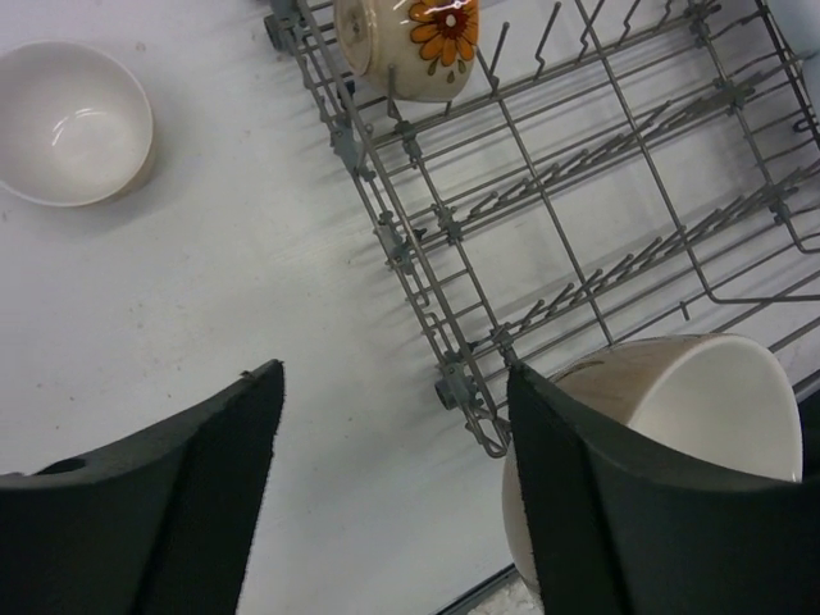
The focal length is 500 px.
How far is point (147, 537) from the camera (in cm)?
7.7
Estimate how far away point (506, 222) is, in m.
0.45
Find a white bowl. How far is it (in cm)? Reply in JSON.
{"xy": [74, 112], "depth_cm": 38.8}
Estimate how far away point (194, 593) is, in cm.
9.2
